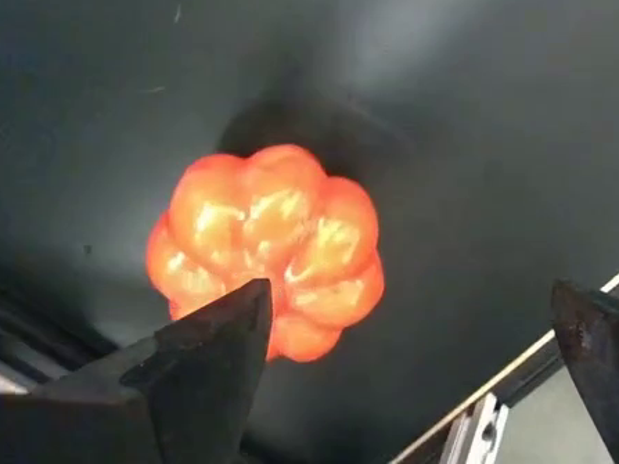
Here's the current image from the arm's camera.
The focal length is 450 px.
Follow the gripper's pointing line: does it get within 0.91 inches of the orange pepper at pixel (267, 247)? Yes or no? No
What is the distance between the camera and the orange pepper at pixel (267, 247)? Depth: 5.2 inches.
